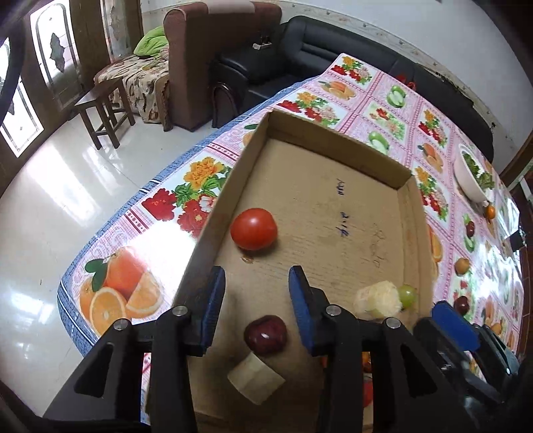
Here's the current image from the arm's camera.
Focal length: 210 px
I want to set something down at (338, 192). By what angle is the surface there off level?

2 deg.

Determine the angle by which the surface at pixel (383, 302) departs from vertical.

86 deg.

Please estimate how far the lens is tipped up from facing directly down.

30 deg.

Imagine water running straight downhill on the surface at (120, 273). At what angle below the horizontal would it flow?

2 deg.

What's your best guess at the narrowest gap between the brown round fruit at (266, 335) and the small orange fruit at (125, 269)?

9.5 centimetres.

